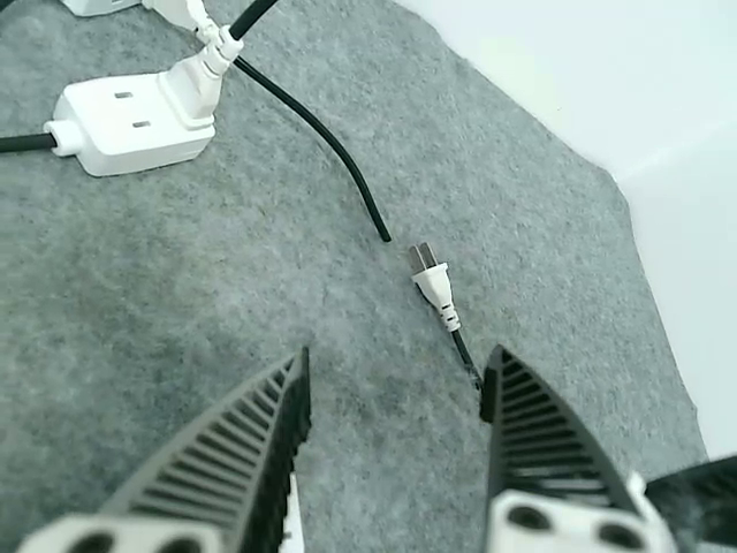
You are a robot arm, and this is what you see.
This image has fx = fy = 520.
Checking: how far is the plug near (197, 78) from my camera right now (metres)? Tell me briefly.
It's 0.161 m away.
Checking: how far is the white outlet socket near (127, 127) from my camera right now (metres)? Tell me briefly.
It's 0.155 m away.
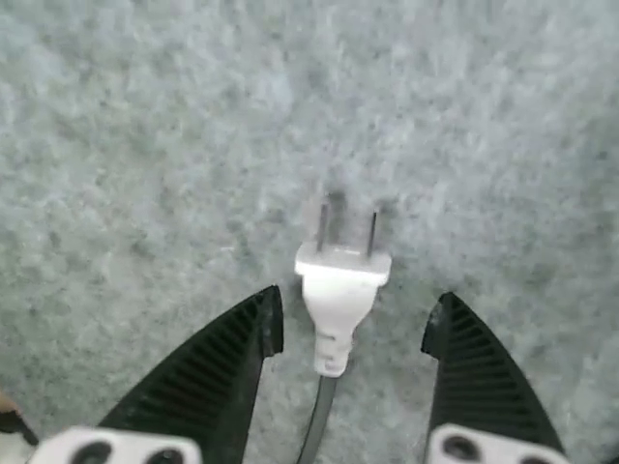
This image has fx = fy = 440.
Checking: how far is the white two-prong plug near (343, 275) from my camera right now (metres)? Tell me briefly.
It's 0.127 m away.
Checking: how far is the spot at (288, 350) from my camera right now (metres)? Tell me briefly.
It's 0.150 m away.
